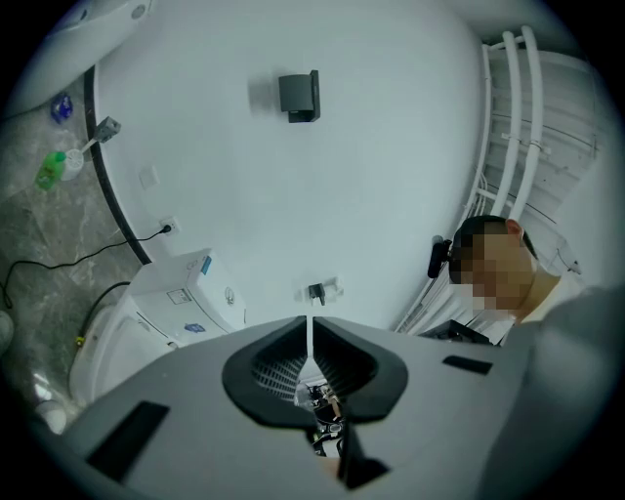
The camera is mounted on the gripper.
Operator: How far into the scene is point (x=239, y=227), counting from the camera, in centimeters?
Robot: approximately 73.6 centimeters
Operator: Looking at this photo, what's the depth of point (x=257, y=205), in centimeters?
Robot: approximately 69.7 centimeters
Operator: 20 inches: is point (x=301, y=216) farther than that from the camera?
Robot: yes
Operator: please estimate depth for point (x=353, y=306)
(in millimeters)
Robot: approximately 1288 millimeters
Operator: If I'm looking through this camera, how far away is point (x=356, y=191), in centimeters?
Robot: approximately 74.9 centimeters
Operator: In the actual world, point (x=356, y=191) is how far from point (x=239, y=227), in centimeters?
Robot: approximately 65.5 centimeters
